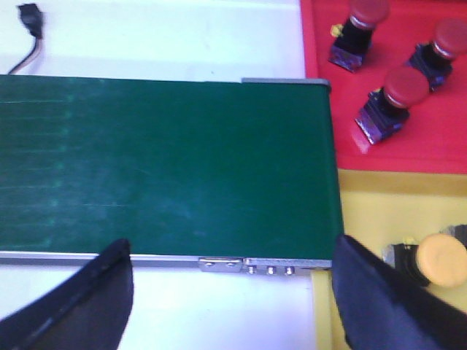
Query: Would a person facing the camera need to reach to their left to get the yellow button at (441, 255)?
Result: yes
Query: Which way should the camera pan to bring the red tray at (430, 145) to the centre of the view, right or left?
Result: right
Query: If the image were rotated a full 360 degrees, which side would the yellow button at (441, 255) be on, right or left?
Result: right
